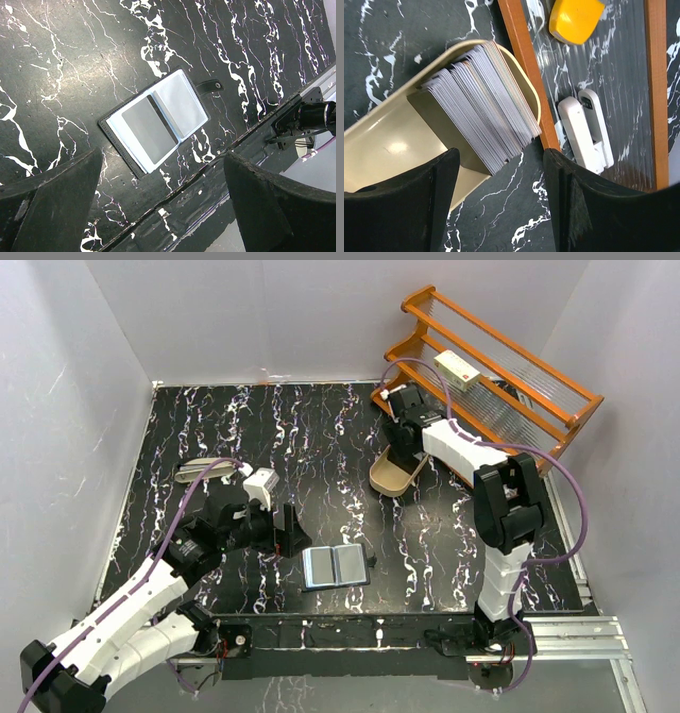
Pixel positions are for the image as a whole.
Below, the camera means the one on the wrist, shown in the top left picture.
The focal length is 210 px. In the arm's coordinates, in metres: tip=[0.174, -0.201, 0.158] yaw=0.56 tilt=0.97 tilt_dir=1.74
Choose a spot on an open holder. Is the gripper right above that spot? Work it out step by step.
Open holder: at (157, 121)
Going straight down, the gripper lands at: (111, 141)
Gap right in the picture ~ 0.064 m
Gap up in the picture ~ 0.028 m
Picture right, in the arm's axes = (cos(yaw), sin(yaw)) = (cos(0.56), sin(0.56)) = (0.847, 0.531)
Picture up, in the arm's axes = (-sin(yaw), cos(yaw)) = (-0.531, 0.847)
Move = gap right * picture right + gap up * picture up = 0.064 * (0.847, 0.531) + 0.028 * (-0.531, 0.847) = (0.039, 0.058) m
Goal = tip + move = (0.174, -0.201) + (0.039, 0.058) = (0.213, -0.143) m
Distance to move = sqrt(0.039**2 + 0.058**2) = 0.070 m
Lined up (within 0.02 m)? 0.070 >= 0.02, so no
